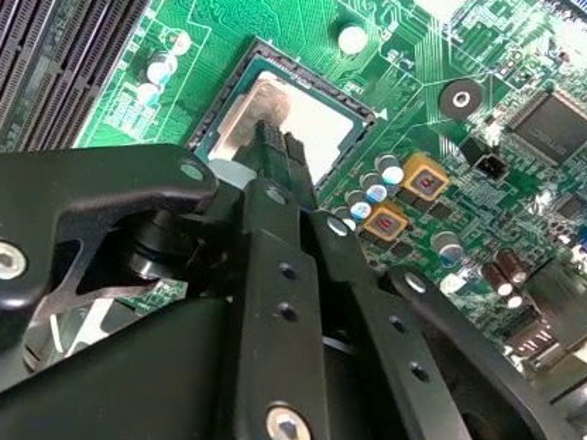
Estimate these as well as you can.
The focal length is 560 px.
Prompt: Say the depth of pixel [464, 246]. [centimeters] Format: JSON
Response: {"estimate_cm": 19.4}

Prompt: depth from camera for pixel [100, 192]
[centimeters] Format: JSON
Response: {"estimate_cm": 9.0}

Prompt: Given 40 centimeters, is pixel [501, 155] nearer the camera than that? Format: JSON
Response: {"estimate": true}

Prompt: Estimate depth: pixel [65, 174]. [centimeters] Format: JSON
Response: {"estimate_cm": 8.9}

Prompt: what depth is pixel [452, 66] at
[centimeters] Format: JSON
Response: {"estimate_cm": 15.9}

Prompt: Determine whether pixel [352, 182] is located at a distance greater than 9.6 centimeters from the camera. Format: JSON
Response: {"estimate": true}

